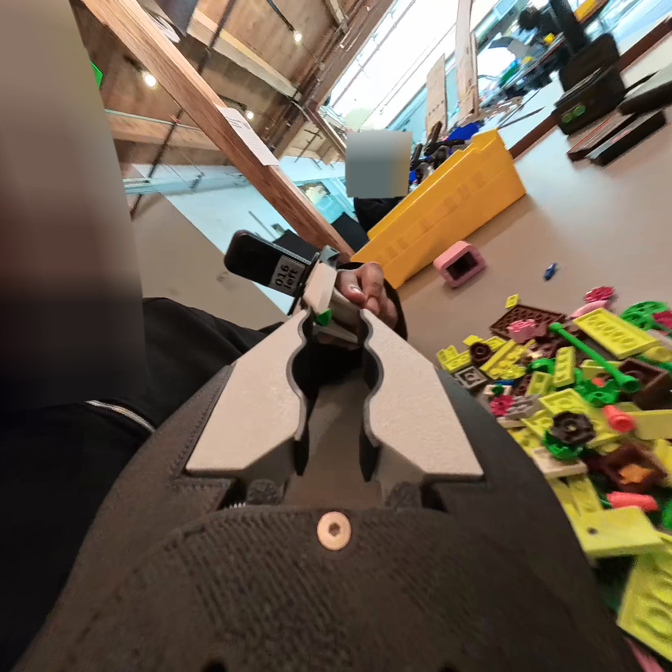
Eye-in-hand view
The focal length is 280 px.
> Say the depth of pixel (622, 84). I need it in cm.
40.4 cm or so.
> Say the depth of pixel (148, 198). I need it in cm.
386.6 cm or so.
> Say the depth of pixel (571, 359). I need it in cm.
15.8 cm or so.
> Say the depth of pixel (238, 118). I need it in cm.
183.5 cm or so.
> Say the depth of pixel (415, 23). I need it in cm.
472.4 cm or so.
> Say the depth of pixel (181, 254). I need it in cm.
408.9 cm or so.
